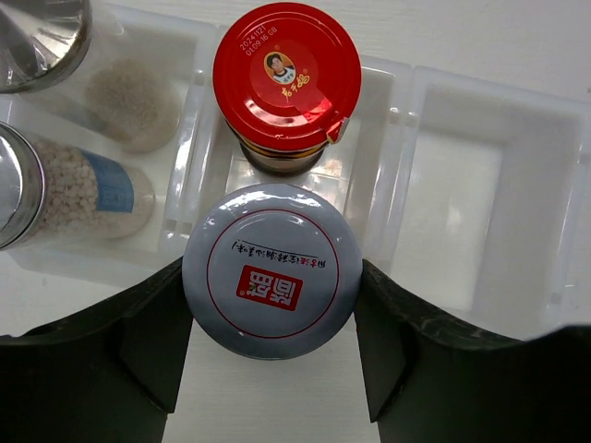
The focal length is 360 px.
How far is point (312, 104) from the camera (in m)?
0.157
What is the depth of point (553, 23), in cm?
29.7
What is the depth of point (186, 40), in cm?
21.6
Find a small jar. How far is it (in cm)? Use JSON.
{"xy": [65, 193], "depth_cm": 17.2}
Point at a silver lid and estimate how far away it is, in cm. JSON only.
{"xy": [43, 32], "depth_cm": 13.8}
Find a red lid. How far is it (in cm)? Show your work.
Position in the image: (288, 66)
Opposite edges: (213, 77), (360, 77)
Span in pixels = 360 - 213 = 147 px
True span ≈ 6.5 cm
Depth = focal length × true span / span in pixels = 360 × 6.5 / 147 = 15.9 cm
